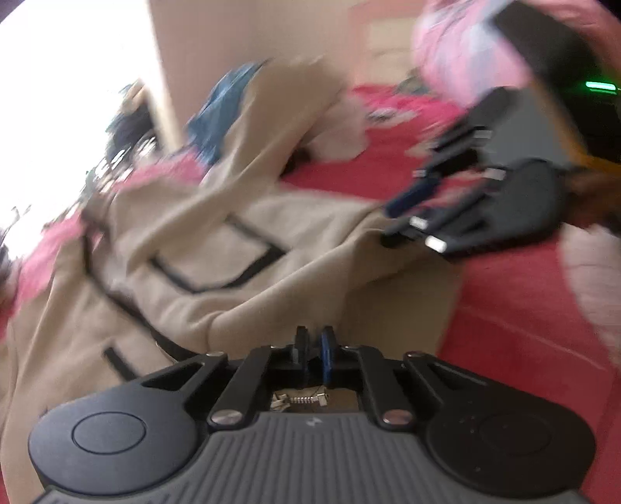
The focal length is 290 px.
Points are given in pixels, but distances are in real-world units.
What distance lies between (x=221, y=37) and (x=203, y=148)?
5.249 ft

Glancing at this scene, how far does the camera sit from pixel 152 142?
5.734 feet

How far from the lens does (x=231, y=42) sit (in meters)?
1.434

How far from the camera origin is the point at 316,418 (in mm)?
62

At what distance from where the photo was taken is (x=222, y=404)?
2.55 inches

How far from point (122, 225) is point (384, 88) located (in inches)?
48.75

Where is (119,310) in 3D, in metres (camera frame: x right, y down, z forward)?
(-0.206, 0.047, 0.257)

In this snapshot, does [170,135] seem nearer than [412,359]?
No

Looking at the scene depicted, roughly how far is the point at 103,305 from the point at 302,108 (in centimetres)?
44.2

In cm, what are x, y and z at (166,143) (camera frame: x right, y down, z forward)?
(-101.7, -85.3, 170.1)

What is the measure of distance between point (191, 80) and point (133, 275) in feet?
5.646

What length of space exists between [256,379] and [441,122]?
0.786 metres

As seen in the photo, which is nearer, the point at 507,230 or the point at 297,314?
the point at 507,230

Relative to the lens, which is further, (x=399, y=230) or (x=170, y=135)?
(x=170, y=135)

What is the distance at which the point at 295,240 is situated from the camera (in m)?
0.282

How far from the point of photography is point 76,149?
6.975 ft

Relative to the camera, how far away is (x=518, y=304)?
0.198m

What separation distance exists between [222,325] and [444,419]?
0.153 m

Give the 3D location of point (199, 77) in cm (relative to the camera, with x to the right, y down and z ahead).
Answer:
(-71.2, -118.2, 143.5)

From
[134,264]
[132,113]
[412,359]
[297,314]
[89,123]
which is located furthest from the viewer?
[89,123]

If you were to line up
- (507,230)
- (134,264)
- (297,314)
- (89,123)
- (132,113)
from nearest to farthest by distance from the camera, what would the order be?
(507,230)
(297,314)
(134,264)
(132,113)
(89,123)

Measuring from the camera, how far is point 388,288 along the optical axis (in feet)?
0.716

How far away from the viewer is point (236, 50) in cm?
148.3
